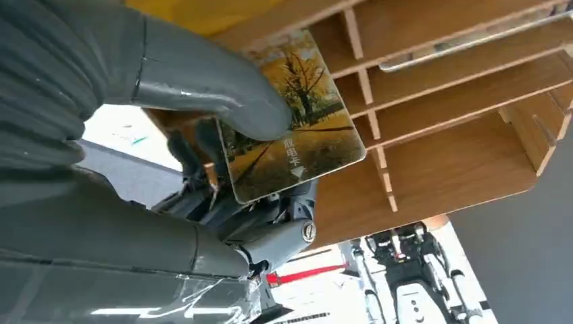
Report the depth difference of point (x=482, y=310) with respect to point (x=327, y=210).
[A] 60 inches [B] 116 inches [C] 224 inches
A
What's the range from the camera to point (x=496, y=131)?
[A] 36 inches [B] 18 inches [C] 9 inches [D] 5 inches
C
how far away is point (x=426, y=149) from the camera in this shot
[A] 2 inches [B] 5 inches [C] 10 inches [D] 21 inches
C
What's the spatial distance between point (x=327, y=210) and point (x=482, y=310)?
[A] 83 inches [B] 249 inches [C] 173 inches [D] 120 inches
A
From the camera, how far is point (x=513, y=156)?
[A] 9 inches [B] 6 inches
A
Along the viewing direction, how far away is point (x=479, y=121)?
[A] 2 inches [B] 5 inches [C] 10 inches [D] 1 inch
C
